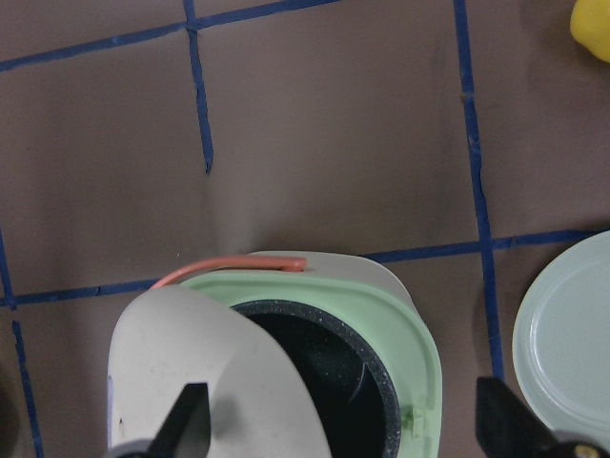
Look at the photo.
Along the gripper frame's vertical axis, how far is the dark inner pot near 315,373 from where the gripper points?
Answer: 0.084 metres down.
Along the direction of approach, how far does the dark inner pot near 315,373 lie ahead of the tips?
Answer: ~0.209 metres.
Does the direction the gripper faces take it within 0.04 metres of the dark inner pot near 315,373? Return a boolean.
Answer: False
